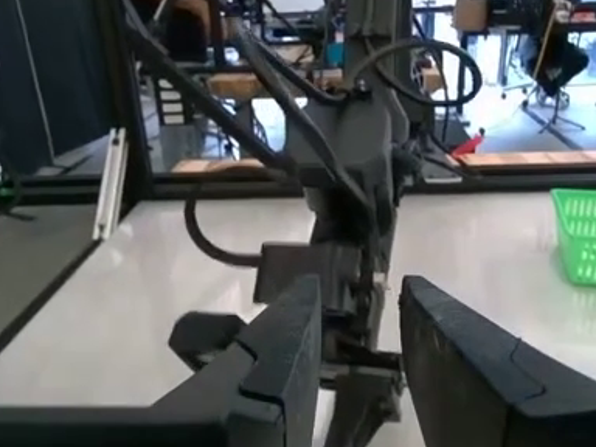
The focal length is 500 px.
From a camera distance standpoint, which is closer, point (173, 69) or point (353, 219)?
point (353, 219)

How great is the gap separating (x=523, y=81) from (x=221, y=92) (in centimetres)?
303.0

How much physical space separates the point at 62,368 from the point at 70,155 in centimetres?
352.6

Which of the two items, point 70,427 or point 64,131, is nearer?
point 70,427

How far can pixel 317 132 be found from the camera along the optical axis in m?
0.265

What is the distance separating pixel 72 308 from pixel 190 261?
0.123m

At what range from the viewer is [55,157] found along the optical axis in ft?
11.287

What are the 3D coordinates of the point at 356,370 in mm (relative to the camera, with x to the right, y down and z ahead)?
(31, 78, 268)

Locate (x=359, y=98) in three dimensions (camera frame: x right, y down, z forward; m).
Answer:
(0.037, -0.074, 0.297)

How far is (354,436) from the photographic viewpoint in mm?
262

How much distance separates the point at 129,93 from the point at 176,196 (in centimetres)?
14.8

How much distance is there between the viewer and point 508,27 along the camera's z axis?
134.42 inches

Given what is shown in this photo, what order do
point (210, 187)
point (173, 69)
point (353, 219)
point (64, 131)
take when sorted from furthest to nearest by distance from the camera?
1. point (64, 131)
2. point (210, 187)
3. point (173, 69)
4. point (353, 219)

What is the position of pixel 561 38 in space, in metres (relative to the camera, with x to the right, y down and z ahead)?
(1.860, -1.310, 3.431)

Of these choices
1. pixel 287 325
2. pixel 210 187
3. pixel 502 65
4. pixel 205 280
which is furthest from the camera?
pixel 502 65

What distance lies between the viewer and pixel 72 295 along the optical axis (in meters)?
0.499

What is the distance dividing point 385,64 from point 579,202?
30.7cm

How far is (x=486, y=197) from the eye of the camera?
2.163 feet

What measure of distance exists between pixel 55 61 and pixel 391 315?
3.547 m

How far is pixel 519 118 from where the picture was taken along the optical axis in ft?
12.652

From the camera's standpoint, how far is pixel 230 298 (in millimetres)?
475

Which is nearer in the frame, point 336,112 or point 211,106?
point 336,112

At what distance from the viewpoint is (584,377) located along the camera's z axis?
64 mm
